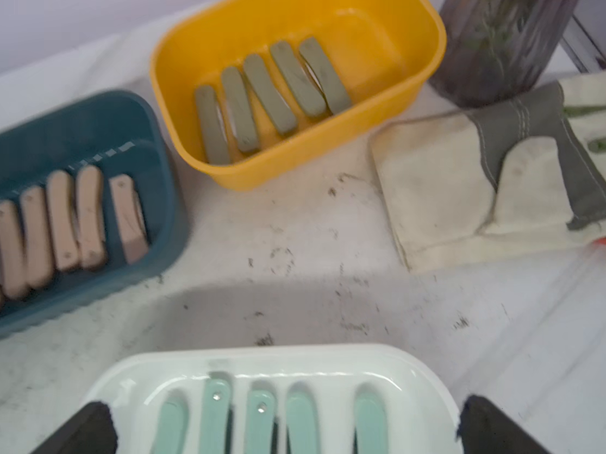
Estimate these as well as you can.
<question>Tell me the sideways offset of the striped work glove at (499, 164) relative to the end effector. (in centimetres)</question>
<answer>18.3 cm right</answer>
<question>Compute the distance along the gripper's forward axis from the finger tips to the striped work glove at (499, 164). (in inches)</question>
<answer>Roughly 9.2 in</answer>
